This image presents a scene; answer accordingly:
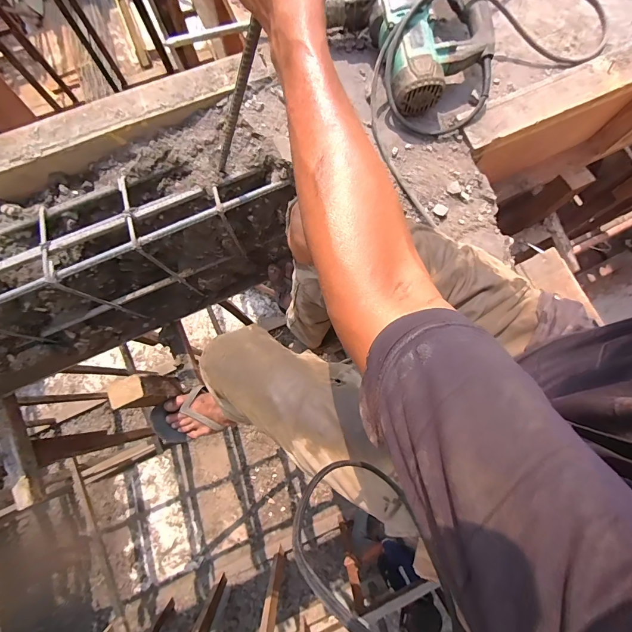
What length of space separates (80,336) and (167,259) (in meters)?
0.272

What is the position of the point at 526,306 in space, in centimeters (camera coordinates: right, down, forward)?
(25.4, -1.1, 43.5)

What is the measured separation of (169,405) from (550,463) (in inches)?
33.26

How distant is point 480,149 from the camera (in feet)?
2.042

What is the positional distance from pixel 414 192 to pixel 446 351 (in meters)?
0.492

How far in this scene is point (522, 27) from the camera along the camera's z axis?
0.662 meters

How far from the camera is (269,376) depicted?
1.617 ft

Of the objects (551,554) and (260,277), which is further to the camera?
(260,277)

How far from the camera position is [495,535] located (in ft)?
0.440

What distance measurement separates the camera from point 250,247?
791 mm

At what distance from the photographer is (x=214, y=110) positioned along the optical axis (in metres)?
0.629

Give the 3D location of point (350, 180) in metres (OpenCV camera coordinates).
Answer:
(0.023, -0.091, 0.243)

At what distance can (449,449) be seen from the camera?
158 millimetres

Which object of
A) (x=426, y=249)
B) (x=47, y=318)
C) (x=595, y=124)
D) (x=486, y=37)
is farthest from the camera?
(x=595, y=124)

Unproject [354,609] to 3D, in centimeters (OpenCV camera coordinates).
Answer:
(21.0, 159.9, 196.6)

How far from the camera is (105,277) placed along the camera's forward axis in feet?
2.468

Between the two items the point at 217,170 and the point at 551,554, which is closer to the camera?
the point at 551,554

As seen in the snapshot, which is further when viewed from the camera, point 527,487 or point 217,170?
point 217,170

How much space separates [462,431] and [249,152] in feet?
2.004

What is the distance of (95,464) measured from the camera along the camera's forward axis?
1905 mm

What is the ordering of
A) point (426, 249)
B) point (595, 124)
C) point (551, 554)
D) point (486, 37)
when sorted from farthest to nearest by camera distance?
point (595, 124)
point (486, 37)
point (426, 249)
point (551, 554)

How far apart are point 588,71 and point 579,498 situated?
807 millimetres

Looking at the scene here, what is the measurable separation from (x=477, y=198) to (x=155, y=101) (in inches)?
22.45
